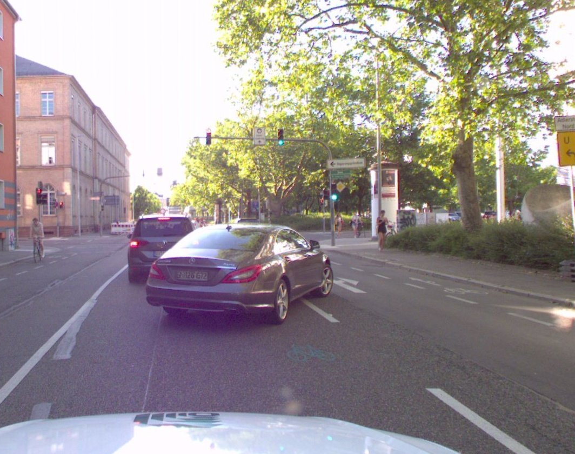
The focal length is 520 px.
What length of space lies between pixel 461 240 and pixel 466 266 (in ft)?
7.49

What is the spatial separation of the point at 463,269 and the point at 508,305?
514 centimetres

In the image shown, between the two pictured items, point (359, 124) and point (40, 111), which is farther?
point (359, 124)

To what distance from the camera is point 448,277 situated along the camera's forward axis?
47.7 feet

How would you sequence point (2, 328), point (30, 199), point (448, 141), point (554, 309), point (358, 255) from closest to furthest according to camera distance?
point (2, 328) → point (554, 309) → point (448, 141) → point (358, 255) → point (30, 199)

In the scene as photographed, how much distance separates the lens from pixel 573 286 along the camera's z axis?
12.0m

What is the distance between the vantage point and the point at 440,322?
27.0 ft

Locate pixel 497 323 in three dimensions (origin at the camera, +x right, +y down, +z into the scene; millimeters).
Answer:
(2776, 1318, 8238)

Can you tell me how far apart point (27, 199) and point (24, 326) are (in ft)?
126

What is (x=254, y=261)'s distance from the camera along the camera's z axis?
22.8ft

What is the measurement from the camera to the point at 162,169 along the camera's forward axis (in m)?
46.6

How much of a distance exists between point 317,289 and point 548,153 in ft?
164

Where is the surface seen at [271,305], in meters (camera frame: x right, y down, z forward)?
(-0.31, 1.03, 7.16)

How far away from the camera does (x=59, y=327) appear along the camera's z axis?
23.0 feet

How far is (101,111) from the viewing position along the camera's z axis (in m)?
55.1

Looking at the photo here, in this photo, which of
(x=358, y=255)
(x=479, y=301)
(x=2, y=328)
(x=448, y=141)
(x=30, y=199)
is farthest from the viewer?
(x=30, y=199)

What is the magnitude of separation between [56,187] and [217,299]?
3946 centimetres

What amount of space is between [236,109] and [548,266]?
1448 inches

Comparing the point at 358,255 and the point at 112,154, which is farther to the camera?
the point at 112,154

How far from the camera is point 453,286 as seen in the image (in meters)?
12.7

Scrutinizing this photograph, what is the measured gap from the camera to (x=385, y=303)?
9744mm

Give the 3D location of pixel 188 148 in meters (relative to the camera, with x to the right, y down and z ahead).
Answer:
(-13.94, -10.55, 69.65)

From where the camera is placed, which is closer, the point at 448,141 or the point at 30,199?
the point at 448,141
